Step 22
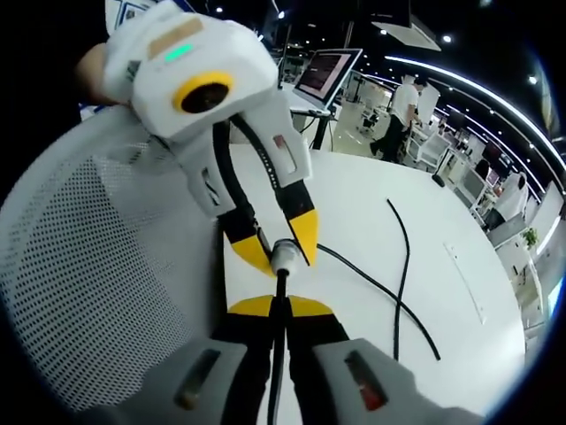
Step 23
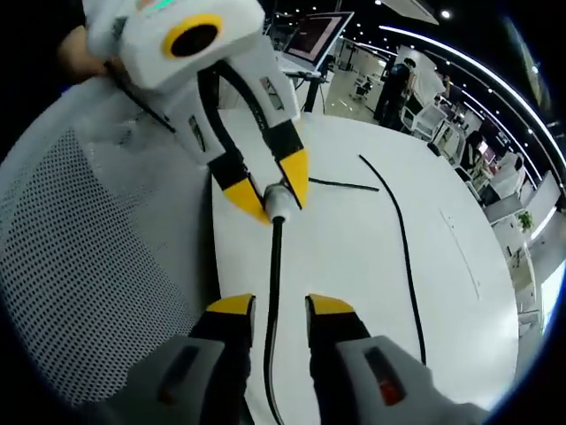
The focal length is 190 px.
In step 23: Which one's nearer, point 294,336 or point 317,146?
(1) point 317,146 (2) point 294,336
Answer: 2
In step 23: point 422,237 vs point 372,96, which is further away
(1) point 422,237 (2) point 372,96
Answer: 2
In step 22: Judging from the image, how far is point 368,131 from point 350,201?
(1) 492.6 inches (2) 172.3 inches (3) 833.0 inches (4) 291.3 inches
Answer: 2
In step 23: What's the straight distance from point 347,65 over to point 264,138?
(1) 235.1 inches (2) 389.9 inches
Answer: 1
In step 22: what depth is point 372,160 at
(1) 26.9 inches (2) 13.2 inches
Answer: 1
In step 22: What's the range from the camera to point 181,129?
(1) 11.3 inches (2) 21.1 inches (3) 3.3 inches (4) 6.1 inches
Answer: 3
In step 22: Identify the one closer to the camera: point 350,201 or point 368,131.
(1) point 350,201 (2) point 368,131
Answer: 1
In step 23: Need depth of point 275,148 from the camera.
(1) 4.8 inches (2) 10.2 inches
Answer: 1
